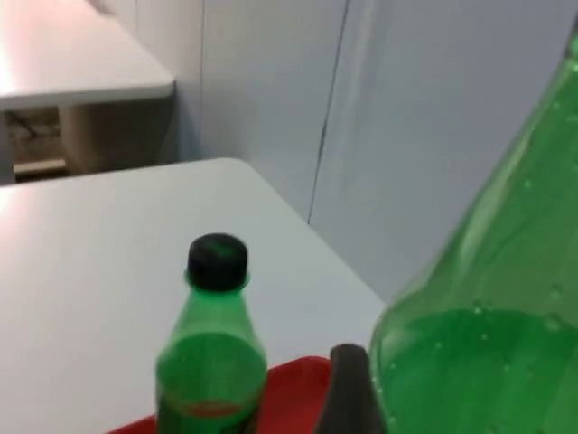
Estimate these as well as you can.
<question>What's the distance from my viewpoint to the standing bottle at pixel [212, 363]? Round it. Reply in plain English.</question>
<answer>The standing bottle at pixel [212, 363] has a depth from the camera of 28 centimetres.</answer>
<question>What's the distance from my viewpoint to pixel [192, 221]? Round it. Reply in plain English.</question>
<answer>Pixel [192, 221] has a depth from the camera of 71 centimetres.</answer>
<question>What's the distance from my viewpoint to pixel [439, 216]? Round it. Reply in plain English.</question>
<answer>Pixel [439, 216] has a depth from the camera of 52 centimetres.</answer>
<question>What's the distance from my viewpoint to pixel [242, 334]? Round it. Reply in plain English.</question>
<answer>Pixel [242, 334] has a depth from the camera of 29 centimetres.</answer>
